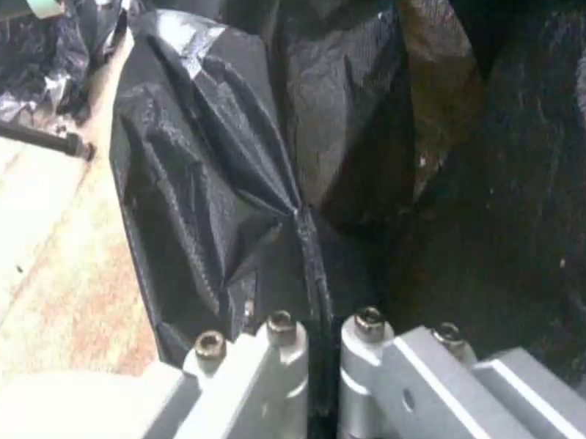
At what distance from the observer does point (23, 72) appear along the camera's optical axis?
3.046 feet

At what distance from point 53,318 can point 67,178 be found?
10.33 inches

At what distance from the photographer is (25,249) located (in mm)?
789

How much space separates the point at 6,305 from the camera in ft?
2.460

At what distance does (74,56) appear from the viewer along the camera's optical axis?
2.928 feet

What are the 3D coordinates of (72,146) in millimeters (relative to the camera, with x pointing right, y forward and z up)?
(-504, 779, 124)

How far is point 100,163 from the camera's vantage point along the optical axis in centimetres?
79.9

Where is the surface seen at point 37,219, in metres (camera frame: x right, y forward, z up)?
(-0.611, 0.809, 0.000)

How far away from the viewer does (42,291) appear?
2.400 feet

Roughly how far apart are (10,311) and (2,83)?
511mm

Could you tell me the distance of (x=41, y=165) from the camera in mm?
868

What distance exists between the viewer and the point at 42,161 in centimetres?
87.2

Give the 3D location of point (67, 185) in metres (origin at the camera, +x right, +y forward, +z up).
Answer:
(-0.537, 0.812, 0.062)

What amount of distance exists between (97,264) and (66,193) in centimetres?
20.5

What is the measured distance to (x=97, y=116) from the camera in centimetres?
86.0

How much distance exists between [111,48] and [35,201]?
358 mm
